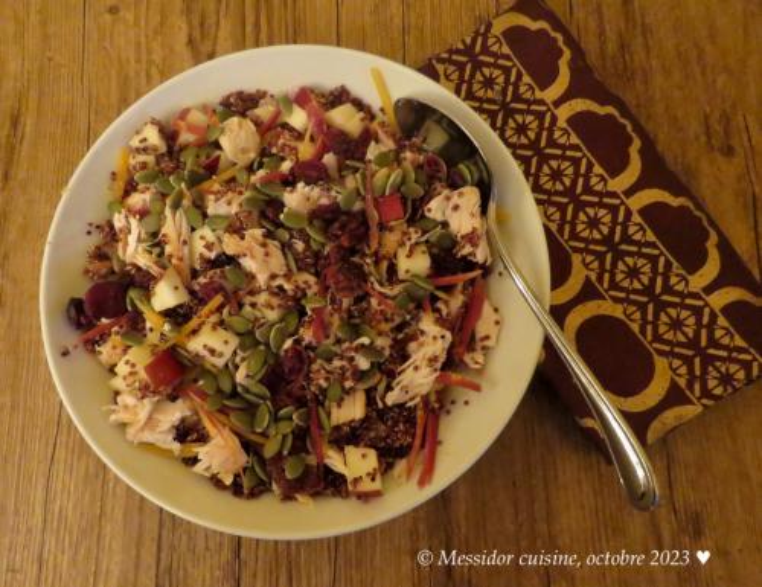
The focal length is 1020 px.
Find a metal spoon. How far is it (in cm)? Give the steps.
Pixel: (581, 372)
Opposite edges: (410, 98), (654, 506)
Apparent size = √((654 - 410)² + (506 - 98)²) = 475 px
Real size ≈ 20.6 cm
Depth = focal length × real size / apparent size = 1020 × 20.6 / 475 = 44.2 cm
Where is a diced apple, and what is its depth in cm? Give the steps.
Pixel: (212, 343)
Opposite edges: (188, 340), (236, 346)
Apparent size = √((236 - 188)² + (346 - 340)²) = 48 px
Real size ≈ 2.2 cm
Depth = focal length × real size / apparent size = 1020 × 2.2 / 48 = 46.8 cm
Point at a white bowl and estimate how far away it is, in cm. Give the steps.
Pixel: (177, 476)
Opposite edges: (40, 307), (547, 293)
Apparent size = √((547 - 40)² + (307 - 293)²) = 507 px
Real size ≈ 23.3 cm
Depth = focal length × real size / apparent size = 1020 × 23.3 / 507 = 46.9 cm
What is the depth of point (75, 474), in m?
0.525
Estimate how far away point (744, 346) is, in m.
0.515
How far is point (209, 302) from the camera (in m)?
0.469
